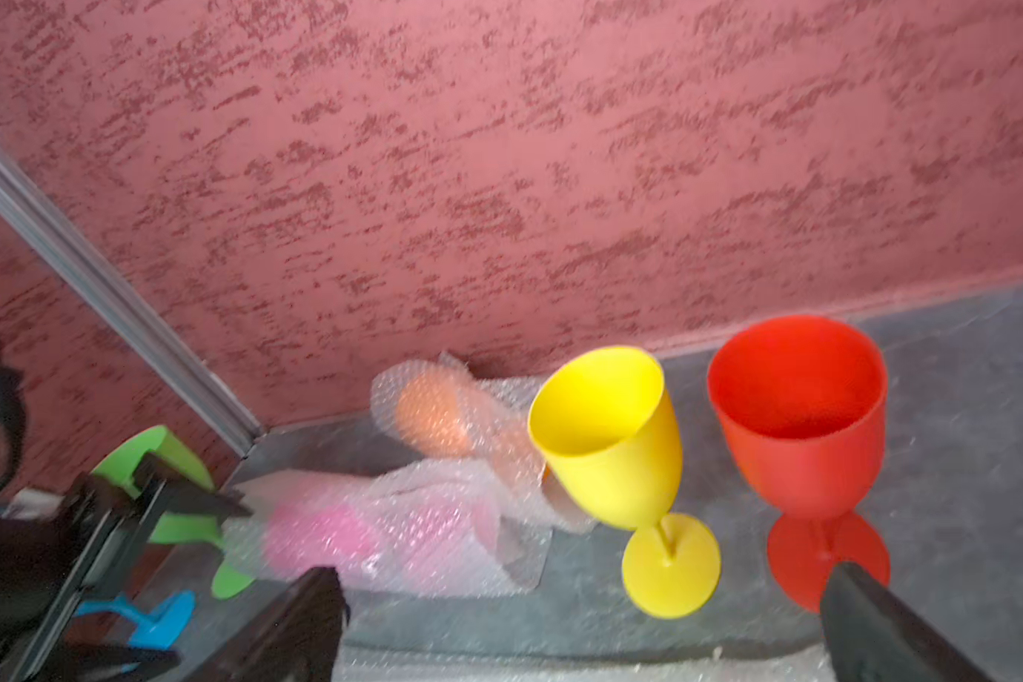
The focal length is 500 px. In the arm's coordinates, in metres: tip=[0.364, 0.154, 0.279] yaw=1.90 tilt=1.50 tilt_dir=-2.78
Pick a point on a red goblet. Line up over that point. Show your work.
Red goblet: pixel (795, 411)
Spot straight below the gripper: below the image
Error right in the image ≈ 0.080 m
Error up in the image ≈ 0.179 m
Image right, in the arm's axes = (cos(yaw), sin(yaw)) = (cos(1.90), sin(1.90)) = (-0.323, 0.946)
Image up, in the arm's axes = (-sin(yaw), cos(yaw)) = (-0.946, -0.323)
Move = error right × image right + error up × image up = 0.080 × (-0.323, 0.946) + 0.179 × (-0.946, -0.323) = (-0.195, 0.018) m
Target = tip + move = (0.364, 0.154) + (-0.195, 0.018) = (0.169, 0.172) m
Length of the move = √((-0.195)² + 0.018²) = 0.196 m
Lined up already (within 0.02 m)? 0.196 ≥ 0.02, so no
